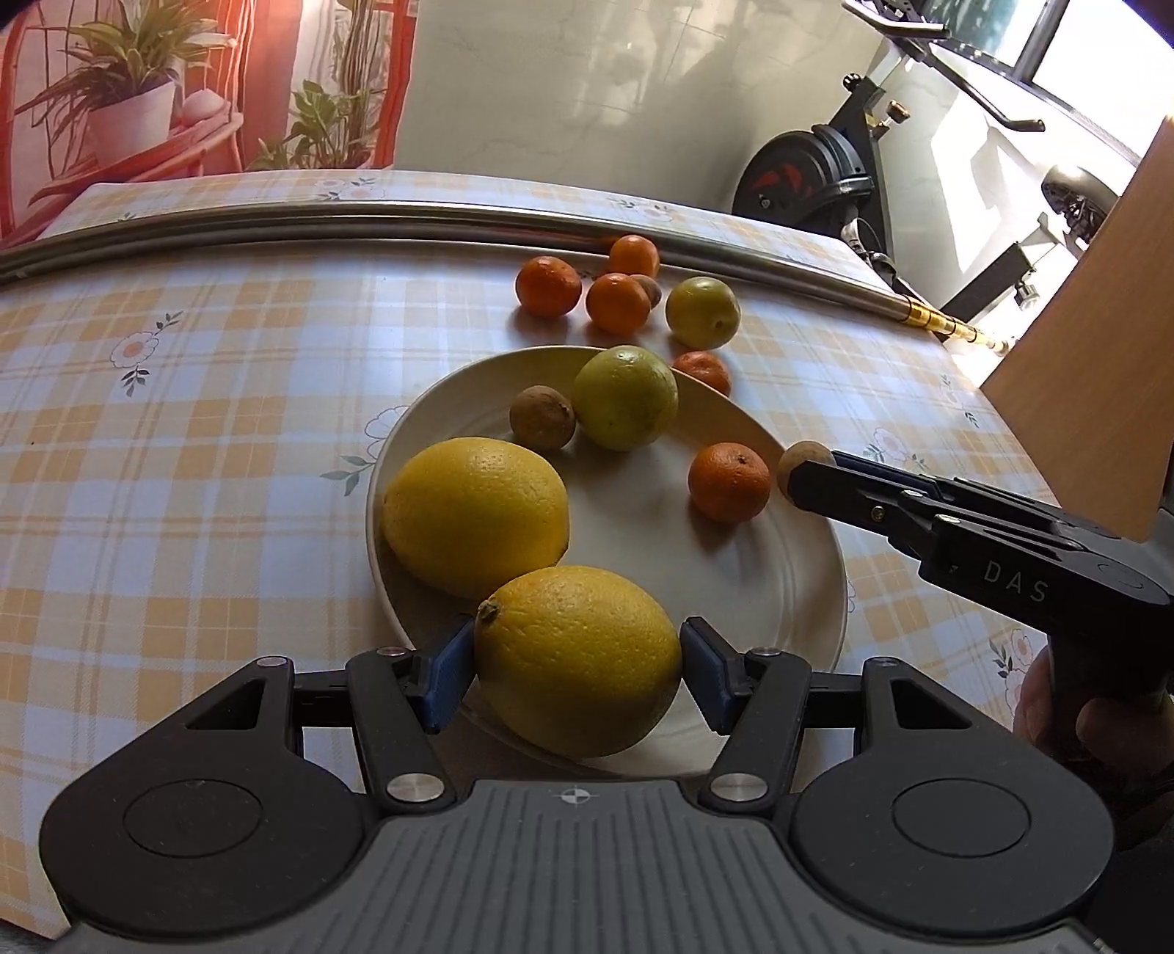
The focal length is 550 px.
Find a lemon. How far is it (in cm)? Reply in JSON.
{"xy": [577, 654], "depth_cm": 11.9}
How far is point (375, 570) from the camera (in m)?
0.161
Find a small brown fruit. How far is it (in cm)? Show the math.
Position in the image: (540, 412)
Endpoints: (530, 387), (553, 449)
Size in pixels = √((553 − 530)² + (449 − 387)²) = 66 px
True size ≈ 2.8 cm
Depth = focal length × true size ÷ size in pixels = 550 × 2.8 ÷ 66 = 23.3 cm
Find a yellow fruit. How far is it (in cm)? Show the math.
Position in the image: (625, 392)
Endpoints: (575, 415), (674, 379)
Size in pixels = √((674 − 575)² + (415 − 379)²) = 105 px
True size ≈ 4.6 cm
Depth = focal length × true size ÷ size in pixels = 550 × 4.6 ÷ 105 = 24.1 cm
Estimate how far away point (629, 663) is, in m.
0.121
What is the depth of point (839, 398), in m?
0.351
